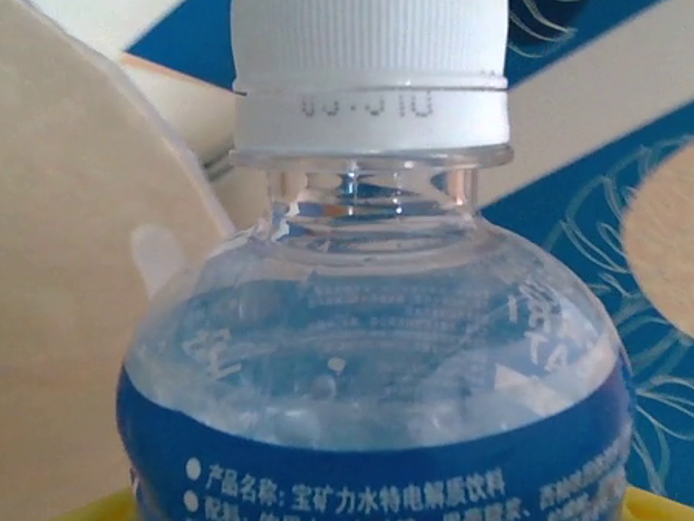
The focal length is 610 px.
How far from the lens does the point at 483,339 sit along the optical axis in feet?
0.22

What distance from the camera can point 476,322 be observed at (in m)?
0.07

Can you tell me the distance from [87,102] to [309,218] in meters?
0.25

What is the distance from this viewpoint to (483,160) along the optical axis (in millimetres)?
81

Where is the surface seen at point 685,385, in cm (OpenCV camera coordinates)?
(37.4, 13.8, 64.7)

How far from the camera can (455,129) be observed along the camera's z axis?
0.250ft

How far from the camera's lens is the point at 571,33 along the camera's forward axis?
69.3 centimetres

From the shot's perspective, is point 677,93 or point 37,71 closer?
point 37,71

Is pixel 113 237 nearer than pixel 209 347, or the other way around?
pixel 209 347

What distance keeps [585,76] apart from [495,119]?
2.248ft

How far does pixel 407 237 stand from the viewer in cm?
7.7

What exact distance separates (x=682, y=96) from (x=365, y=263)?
0.70m

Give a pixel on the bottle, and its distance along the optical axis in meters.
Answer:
(371, 433), 0.057 meters

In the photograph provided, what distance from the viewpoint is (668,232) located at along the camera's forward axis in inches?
25.75

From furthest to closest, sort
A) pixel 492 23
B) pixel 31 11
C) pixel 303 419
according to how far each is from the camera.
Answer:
1. pixel 31 11
2. pixel 492 23
3. pixel 303 419

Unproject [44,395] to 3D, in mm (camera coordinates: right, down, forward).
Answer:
(-173, 77, 348)

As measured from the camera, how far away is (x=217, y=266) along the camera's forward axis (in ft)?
0.27

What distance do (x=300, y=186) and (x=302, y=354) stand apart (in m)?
0.03
